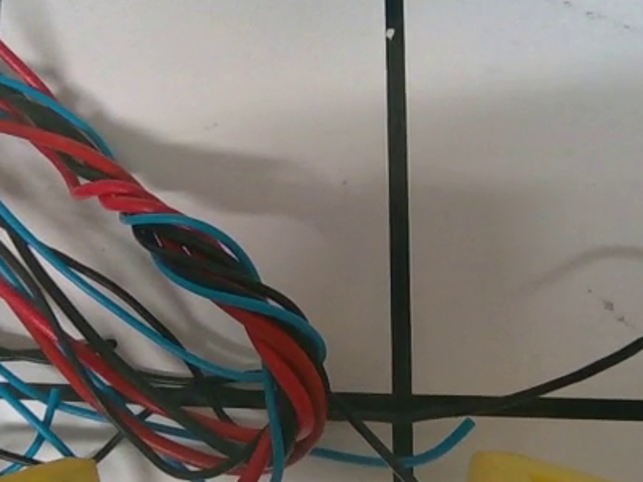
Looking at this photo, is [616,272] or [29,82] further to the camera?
[29,82]

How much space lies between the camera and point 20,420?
0.463 ft

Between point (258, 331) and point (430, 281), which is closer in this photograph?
point (258, 331)

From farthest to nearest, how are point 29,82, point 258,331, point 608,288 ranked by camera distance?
1. point 29,82
2. point 608,288
3. point 258,331

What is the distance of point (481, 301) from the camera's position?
0.129 metres

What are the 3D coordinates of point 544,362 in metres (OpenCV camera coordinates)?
(0.043, 0.024, 0.126)

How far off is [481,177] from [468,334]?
0.032 meters

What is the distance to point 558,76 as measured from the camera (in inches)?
5.20

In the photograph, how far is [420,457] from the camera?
0.127 m

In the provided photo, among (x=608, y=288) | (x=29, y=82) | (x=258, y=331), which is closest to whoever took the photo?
(x=258, y=331)

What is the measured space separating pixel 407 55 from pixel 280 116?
0.030 metres

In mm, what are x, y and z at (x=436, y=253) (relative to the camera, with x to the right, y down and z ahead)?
(23, 3, 132)

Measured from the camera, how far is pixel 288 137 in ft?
0.456

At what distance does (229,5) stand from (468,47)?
0.054m

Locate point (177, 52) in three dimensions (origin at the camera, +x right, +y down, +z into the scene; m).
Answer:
(-0.033, -0.044, 0.146)

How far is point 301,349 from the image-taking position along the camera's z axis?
0.352ft

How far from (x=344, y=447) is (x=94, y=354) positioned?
0.179 feet

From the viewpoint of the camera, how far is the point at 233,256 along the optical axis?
0.387 feet

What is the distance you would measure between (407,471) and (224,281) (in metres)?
0.055

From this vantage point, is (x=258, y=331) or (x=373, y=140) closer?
(x=258, y=331)

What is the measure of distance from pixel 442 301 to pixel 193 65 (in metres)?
0.076

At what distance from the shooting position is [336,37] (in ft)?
0.459

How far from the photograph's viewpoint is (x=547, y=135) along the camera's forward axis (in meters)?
0.131
